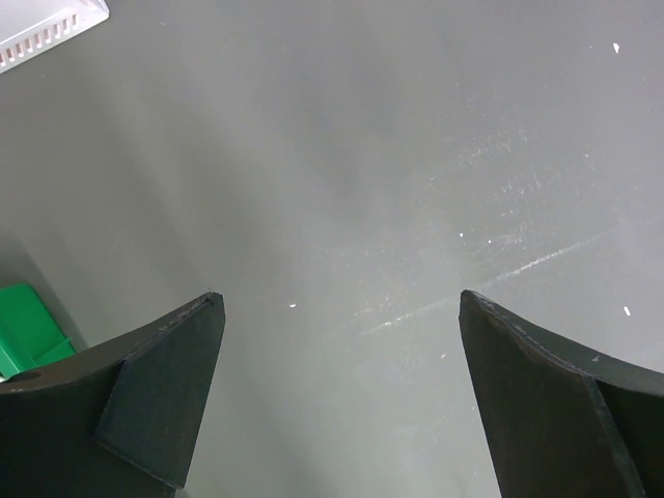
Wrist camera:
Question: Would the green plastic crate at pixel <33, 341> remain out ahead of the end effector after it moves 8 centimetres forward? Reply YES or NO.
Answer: NO.

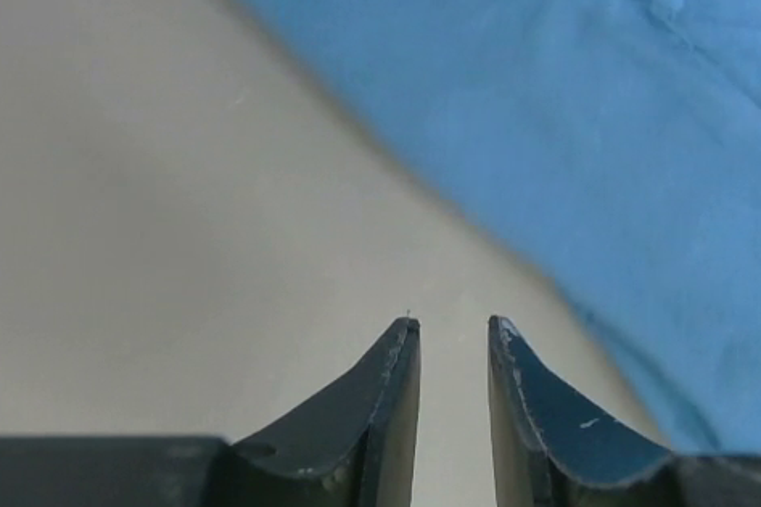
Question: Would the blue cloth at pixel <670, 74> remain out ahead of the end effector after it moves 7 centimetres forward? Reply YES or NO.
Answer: YES.

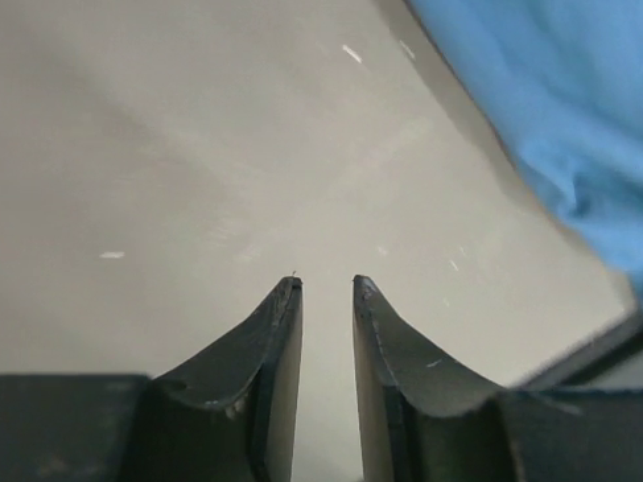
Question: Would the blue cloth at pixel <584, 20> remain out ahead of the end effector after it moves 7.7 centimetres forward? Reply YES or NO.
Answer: YES.

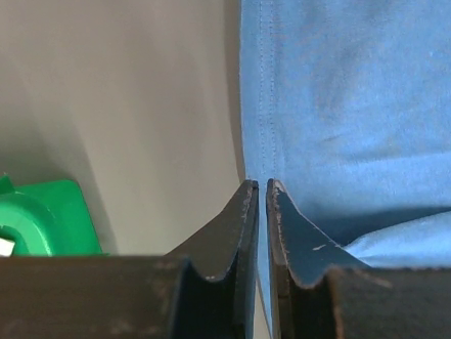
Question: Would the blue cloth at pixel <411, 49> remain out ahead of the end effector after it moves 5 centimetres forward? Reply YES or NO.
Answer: YES.

